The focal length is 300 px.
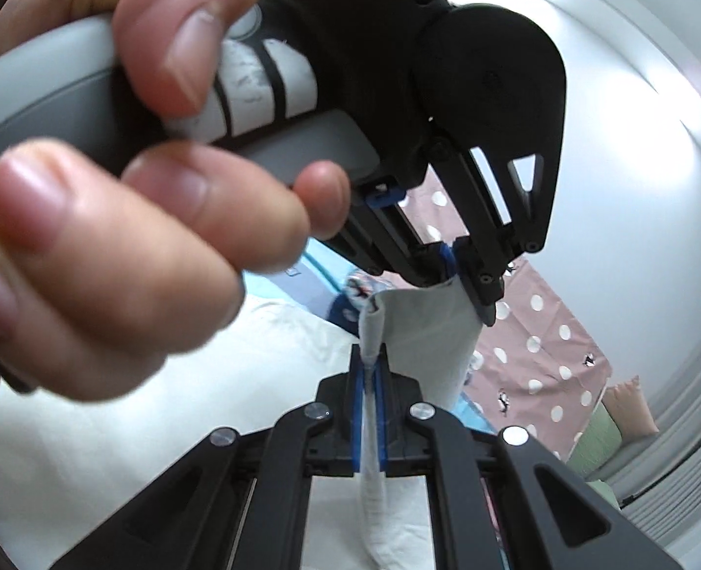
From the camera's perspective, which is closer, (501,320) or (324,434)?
(324,434)

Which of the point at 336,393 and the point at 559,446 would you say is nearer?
the point at 336,393

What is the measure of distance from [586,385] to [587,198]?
34.80 inches

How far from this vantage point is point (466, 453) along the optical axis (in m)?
0.062

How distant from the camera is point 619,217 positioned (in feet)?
3.309

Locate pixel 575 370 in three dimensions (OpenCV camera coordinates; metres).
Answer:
(0.990, 0.394, 1.028)

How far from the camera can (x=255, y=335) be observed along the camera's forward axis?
1.170 ft

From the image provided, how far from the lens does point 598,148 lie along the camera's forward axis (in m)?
1.010

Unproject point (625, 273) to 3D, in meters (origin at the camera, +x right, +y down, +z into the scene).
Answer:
(1.348, -0.040, 1.019)

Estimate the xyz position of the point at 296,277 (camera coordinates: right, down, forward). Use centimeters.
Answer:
(-10.6, -1.4, 59.0)

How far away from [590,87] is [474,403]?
1685 mm

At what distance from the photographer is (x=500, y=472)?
6.1 centimetres

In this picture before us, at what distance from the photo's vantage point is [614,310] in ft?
3.464

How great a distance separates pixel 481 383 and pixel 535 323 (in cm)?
44.7

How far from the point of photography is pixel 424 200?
1242 mm

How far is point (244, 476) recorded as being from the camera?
0.209 feet

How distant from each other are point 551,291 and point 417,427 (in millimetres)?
1403

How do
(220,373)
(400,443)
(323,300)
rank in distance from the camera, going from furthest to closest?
1. (323,300)
2. (220,373)
3. (400,443)

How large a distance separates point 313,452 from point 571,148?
1644 mm

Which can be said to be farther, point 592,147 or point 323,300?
point 592,147

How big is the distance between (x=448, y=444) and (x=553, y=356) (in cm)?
133.0

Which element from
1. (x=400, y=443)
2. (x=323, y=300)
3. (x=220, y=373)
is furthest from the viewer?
(x=323, y=300)

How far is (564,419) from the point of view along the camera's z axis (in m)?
0.956
